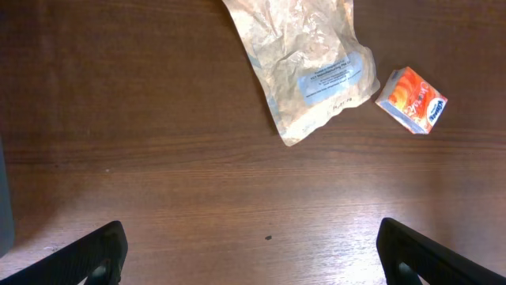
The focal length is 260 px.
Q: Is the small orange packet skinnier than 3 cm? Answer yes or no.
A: no
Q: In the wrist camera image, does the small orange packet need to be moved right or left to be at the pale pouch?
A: left
